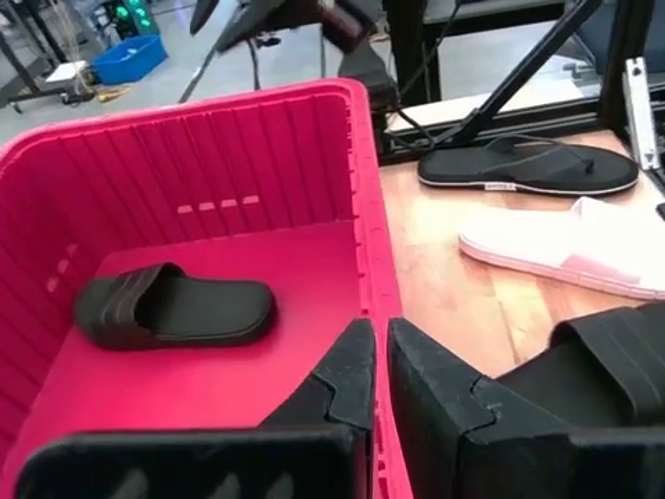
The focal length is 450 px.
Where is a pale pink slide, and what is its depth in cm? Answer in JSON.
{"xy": [613, 250], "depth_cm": 46.1}
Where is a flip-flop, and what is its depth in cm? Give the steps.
Pixel: (150, 307)
Edges: (74, 310), (274, 301)
Size in the image = sqrt((274 - 74)^2 + (310 - 301)^2) = 200 px
Physical size ≈ 24.9 cm
Distance from the camera = focal length * physical size / size in the image = 450 * 24.9 / 200 = 56.0 cm
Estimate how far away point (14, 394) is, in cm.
47.7
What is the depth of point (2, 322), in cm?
47.4
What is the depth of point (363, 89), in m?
0.502
